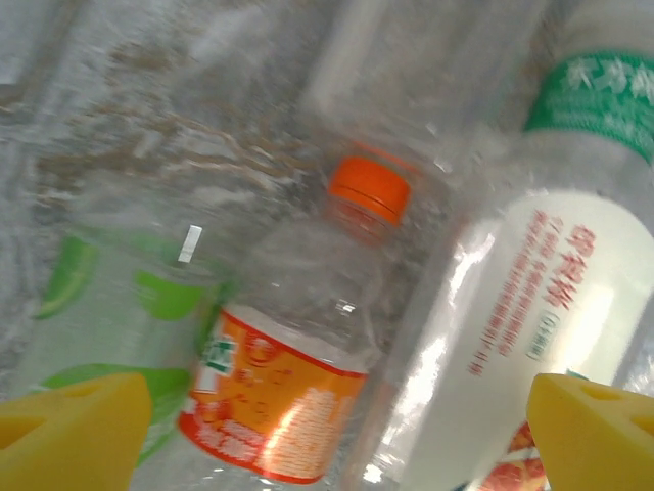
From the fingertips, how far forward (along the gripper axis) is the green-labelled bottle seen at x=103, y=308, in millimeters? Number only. 39
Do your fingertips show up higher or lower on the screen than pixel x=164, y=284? Lower.
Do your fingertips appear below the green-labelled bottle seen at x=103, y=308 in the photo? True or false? True.
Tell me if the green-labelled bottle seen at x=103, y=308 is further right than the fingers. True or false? False.
